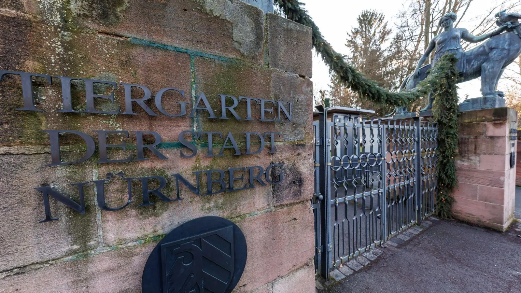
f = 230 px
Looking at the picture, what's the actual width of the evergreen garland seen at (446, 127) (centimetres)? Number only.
33.1
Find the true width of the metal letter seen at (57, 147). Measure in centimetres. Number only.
22.4
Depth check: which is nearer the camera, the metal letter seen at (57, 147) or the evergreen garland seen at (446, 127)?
metal letter
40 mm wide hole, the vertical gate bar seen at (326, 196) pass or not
No
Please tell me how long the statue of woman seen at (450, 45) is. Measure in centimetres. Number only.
192.0
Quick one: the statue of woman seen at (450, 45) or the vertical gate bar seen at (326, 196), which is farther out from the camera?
statue of woman
